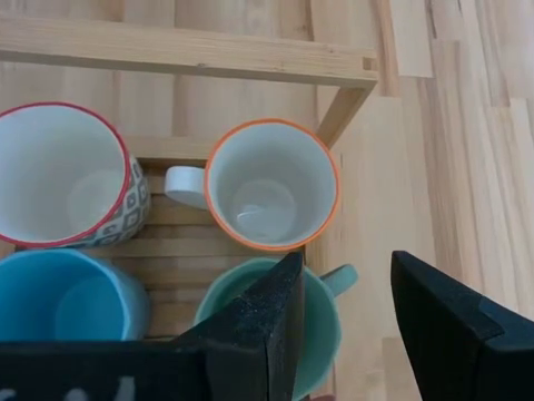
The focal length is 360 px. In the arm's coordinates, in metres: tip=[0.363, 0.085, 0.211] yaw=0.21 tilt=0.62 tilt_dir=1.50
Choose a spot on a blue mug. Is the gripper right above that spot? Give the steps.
Blue mug: pixel (51, 295)
Going straight down, the gripper lands at: (281, 281)
Gap right in the image: about -0.171 m
Gap up in the image: about -0.013 m
Image right, in the arm's axes = (cos(yaw), sin(yaw)) = (cos(0.21), sin(0.21)) = (0.978, 0.208)
Image up, in the arm's axes = (-sin(yaw), cos(yaw)) = (-0.208, 0.978)
Move = gap right * image right + gap up * image up = -0.171 * (0.978, 0.208) + (-0.013) * (-0.208, 0.978) = (-0.165, -0.048) m
Goal = tip + move = (0.363, 0.085) + (-0.165, -0.048) = (0.198, 0.037) m
Length of the move = sqrt((-0.165)^2 + (-0.048)^2) = 0.172 m
Lined up (within 0.02 m)? 0.172 >= 0.02, so no
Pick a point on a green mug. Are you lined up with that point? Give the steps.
Green mug: pixel (326, 285)
Going straight down, the gripper lands at: (281, 281)
Gap right in the image: about 0.018 m
Gap up in the image: about -0.005 m
Image right, in the arm's axes = (cos(yaw), sin(yaw)) = (cos(0.21), sin(0.21)) = (0.978, 0.208)
Image up, in the arm's axes = (-sin(yaw), cos(yaw)) = (-0.208, 0.978)
Move = gap right * image right + gap up * image up = 0.018 * (0.978, 0.208) + (-0.005) * (-0.208, 0.978) = (0.019, -0.001) m
Goal = tip + move = (0.363, 0.085) + (0.019, -0.001) = (0.382, 0.084) m
Length of the move = sqrt(0.019^2 + (-0.001)^2) = 0.019 m
Lined up (within 0.02 m)? 0.019 < 0.02, so yes
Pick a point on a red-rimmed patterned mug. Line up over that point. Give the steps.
Red-rimmed patterned mug: pixel (57, 193)
Going straight down, the gripper lands at: (281, 281)
Gap right in the image: about -0.175 m
Gap up in the image: about 0.063 m
Image right, in the arm's axes = (cos(yaw), sin(yaw)) = (cos(0.21), sin(0.21)) = (0.978, 0.208)
Image up, in the arm's axes = (-sin(yaw), cos(yaw)) = (-0.208, 0.978)
Move = gap right * image right + gap up * image up = -0.175 * (0.978, 0.208) + 0.063 * (-0.208, 0.978) = (-0.184, 0.025) m
Goal = tip + move = (0.363, 0.085) + (-0.184, 0.025) = (0.179, 0.110) m
Length of the move = sqrt((-0.184)^2 + 0.025^2) = 0.186 m
Already lined up (within 0.02 m)? 0.186 >= 0.02, so no
